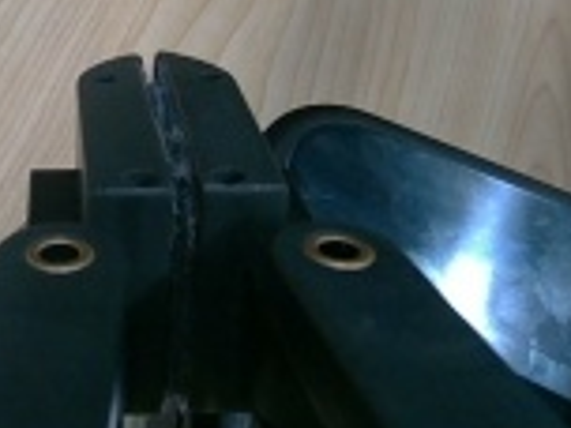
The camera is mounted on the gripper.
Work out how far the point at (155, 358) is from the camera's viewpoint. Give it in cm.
8.7
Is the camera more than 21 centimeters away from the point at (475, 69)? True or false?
true
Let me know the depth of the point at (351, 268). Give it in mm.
78
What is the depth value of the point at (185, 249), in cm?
8.9
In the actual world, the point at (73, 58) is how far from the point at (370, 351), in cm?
18.5
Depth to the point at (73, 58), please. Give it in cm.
23.0
